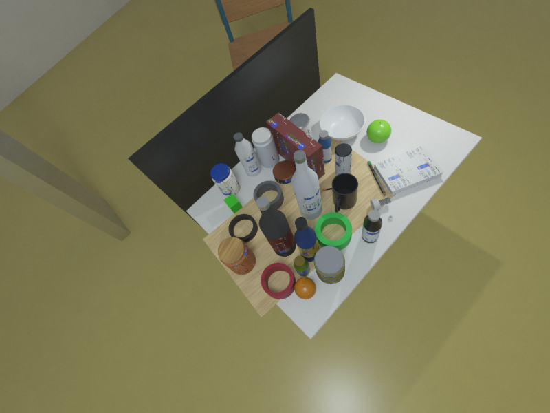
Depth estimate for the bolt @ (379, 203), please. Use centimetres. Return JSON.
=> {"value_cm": 90.1}
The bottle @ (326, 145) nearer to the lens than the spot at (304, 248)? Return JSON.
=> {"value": false}
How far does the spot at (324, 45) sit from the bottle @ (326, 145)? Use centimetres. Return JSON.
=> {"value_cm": 175.2}
